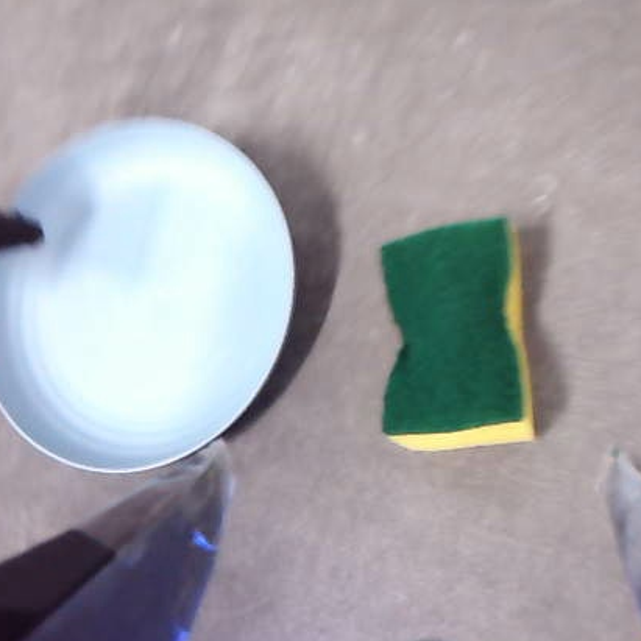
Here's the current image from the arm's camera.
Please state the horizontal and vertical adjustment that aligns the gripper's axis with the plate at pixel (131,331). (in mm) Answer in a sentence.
The alignment correction needed for the plate at pixel (131,331) in the gripper frame is 179 millimetres to the left and 88 millimetres down.

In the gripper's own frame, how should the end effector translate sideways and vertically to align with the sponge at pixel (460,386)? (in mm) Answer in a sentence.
You'd move 19 millimetres to the right and 61 millimetres down.

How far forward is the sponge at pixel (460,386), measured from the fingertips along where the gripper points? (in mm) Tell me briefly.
Estimated 161 millimetres.

